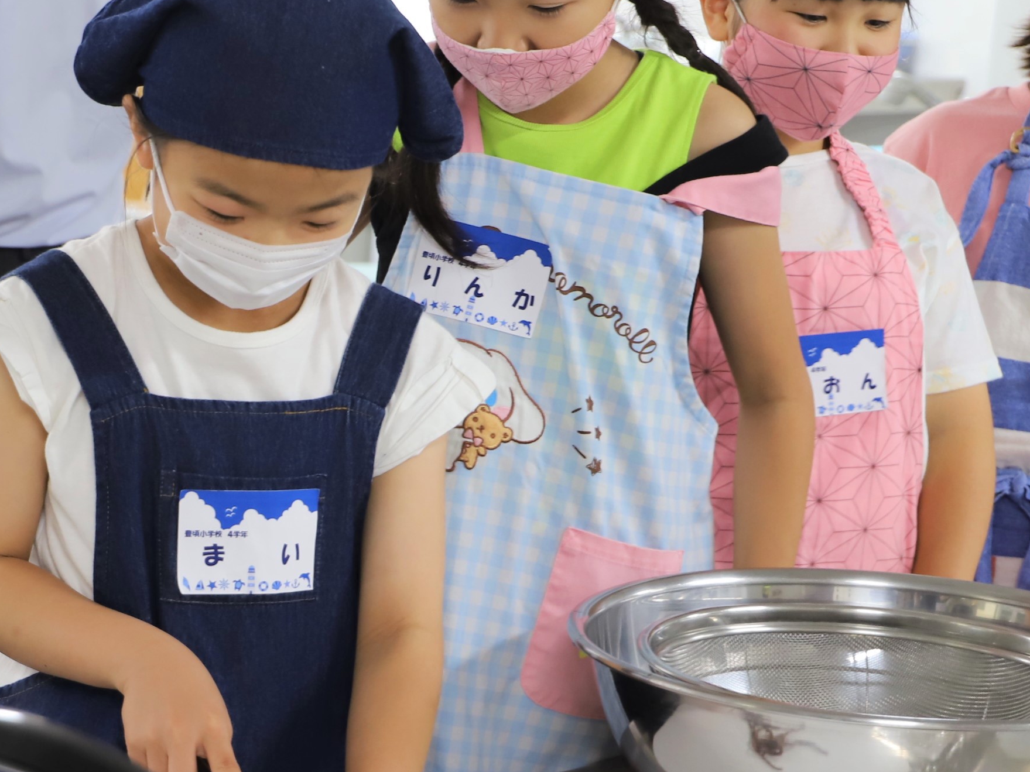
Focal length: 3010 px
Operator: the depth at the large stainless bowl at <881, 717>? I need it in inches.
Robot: About 68.8 inches
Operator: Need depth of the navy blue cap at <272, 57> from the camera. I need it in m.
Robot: About 1.855 metres
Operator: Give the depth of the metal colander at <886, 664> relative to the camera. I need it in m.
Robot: About 2.001 metres
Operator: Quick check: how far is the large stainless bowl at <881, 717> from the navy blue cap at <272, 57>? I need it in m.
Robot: About 0.543 metres
